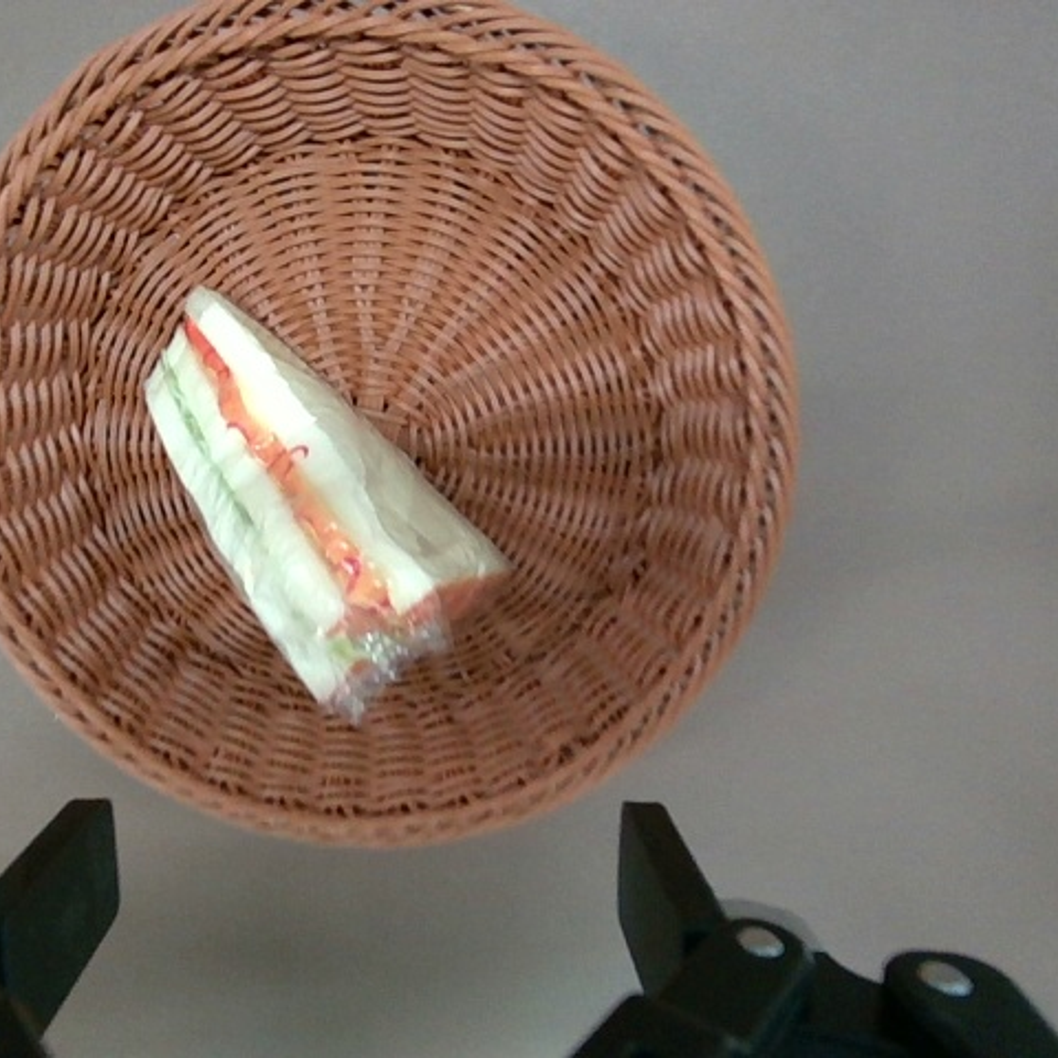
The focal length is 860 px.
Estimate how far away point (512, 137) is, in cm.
28.5
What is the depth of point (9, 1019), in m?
0.09
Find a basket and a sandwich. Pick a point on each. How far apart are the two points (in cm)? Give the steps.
Basket: at (609, 331), depth ~ 31.2 cm
Sandwich: at (314, 516), depth ~ 23.9 cm
Gap across the image ~ 12.0 cm
Depth gap = 31.2 - 23.9 = 7.3 cm
Total distance = sqrt(gap across the image**2 + depth gap**2) = sqrt(12.0**2 + 7.3**2) = 14.0 cm
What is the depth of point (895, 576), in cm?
35.0
